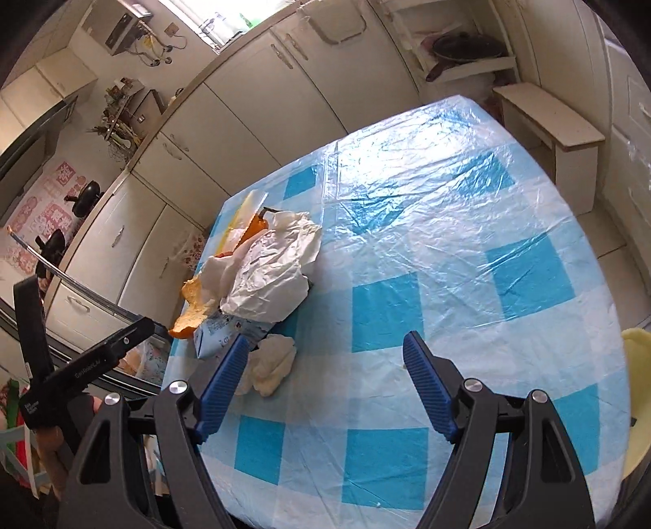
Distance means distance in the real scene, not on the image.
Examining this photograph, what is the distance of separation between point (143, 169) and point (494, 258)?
5.258 feet

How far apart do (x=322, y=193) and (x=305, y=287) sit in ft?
0.561

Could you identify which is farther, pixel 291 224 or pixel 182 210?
pixel 182 210

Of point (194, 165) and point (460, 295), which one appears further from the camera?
point (194, 165)

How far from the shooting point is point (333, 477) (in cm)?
12.7

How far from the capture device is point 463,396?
2.66 inches

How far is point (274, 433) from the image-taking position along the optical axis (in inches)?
6.70

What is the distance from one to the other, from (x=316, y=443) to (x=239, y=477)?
0.300 feet

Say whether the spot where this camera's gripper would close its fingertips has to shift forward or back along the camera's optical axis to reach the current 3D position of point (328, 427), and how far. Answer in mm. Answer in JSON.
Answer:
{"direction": "forward", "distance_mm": 23}

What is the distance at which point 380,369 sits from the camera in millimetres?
157

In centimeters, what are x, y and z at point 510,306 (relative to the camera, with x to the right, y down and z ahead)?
(11.8, 2.1, 12.6)

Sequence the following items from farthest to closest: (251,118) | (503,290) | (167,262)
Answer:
(167,262), (251,118), (503,290)

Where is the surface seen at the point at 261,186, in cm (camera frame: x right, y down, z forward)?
(-11.8, -15.7, 42.7)

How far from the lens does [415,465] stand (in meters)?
0.108

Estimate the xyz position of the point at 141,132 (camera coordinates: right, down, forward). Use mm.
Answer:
(-1308, -995, 1201)

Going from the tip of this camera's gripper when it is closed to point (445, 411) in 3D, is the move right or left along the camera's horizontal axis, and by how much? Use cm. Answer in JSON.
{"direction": "right", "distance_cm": 3.9}

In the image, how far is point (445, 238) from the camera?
18.1 centimetres

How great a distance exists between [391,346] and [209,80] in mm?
1174

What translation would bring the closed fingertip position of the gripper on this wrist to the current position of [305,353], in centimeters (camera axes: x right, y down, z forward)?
(-1.8, 3.1, 6.9)

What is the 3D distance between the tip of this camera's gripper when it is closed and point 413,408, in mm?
71

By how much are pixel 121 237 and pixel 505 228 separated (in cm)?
147.5

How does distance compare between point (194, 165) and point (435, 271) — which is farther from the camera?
point (194, 165)

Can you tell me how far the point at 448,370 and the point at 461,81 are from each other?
92.2 centimetres

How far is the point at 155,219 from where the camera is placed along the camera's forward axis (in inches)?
47.29

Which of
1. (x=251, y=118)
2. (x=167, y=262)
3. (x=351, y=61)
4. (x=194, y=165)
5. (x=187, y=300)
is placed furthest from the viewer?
(x=167, y=262)

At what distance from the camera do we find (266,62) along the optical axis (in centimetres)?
70.0

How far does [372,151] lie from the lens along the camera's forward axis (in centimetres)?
29.7
